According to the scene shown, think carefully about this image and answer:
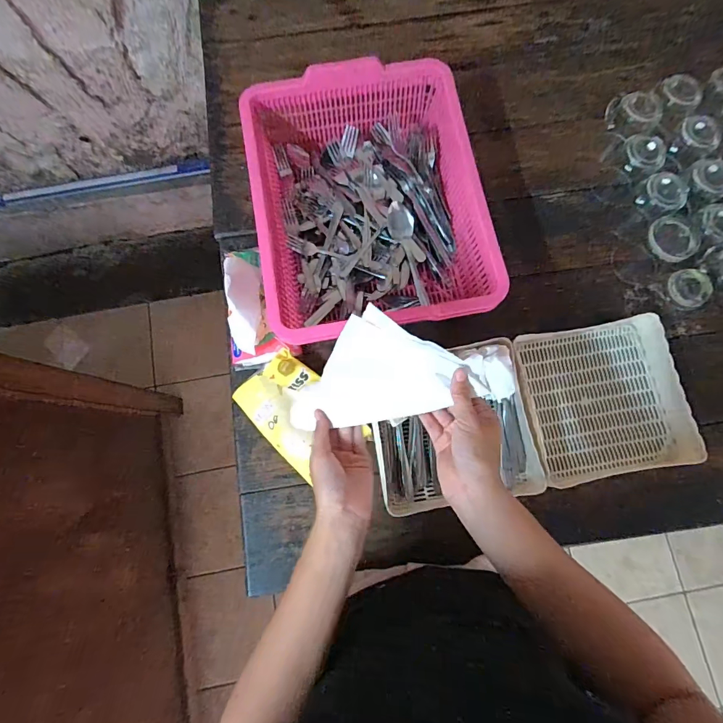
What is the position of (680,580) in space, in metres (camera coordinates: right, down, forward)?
(0.929, 0.637, 1.169)

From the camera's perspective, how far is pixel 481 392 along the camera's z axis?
37.8 centimetres

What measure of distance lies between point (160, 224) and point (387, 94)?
1.077 meters

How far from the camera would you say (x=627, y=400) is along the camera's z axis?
58.6 centimetres

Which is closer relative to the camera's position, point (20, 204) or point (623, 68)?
point (623, 68)

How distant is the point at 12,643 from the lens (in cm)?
60.2

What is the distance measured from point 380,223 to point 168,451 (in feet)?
3.181

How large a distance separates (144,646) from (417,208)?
104.6cm

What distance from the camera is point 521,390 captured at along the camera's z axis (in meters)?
0.553

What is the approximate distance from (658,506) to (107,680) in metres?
0.999

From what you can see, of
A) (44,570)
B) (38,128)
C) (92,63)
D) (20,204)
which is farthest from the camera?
(20,204)

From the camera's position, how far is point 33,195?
125.3 centimetres

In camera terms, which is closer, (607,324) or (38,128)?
(607,324)

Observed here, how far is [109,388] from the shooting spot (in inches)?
39.45

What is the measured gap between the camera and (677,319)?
0.610 m

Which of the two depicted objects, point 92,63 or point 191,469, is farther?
point 191,469

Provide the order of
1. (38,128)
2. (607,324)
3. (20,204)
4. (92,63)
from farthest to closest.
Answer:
1. (20,204)
2. (38,128)
3. (92,63)
4. (607,324)

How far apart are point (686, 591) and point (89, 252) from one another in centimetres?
218.5

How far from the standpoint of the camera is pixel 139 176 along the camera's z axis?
49.76 inches

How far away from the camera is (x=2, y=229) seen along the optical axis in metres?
1.310

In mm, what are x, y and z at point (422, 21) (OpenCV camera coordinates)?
(111, -623, 735)

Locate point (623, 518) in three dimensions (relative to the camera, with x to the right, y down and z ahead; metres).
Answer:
(0.377, 0.225, 0.576)

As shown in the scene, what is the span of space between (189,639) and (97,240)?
128.0 centimetres
